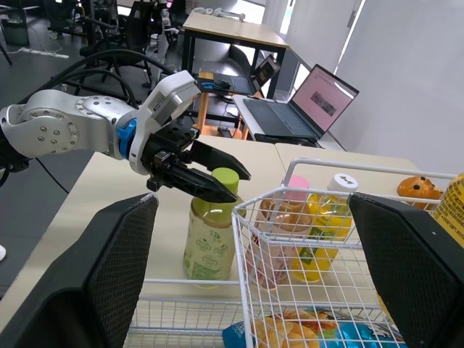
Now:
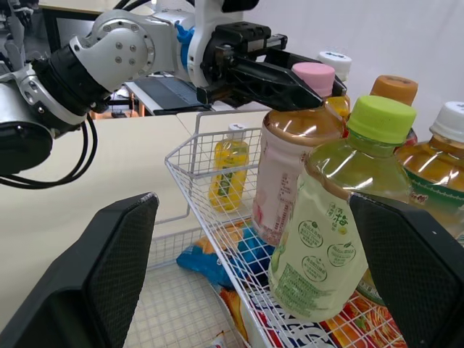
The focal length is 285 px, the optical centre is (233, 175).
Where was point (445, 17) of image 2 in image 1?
out of view
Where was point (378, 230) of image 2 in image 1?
on the gripper
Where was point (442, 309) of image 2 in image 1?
on the gripper
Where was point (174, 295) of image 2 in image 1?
out of view
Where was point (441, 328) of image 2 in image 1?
on the gripper
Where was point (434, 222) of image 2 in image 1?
on the gripper
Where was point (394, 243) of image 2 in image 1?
on the gripper
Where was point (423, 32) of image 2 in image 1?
out of view
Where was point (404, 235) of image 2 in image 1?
on the gripper
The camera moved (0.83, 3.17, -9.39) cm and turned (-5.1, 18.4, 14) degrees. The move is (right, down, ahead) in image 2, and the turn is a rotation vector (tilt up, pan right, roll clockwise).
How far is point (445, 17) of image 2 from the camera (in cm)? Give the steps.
In image 1: out of view, so can't triangulate
Estimated depth ≈ 63.2 cm
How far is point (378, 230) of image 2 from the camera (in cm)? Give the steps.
In image 1: it moves with the camera, so can't triangulate
Estimated depth ≈ 8.5 cm
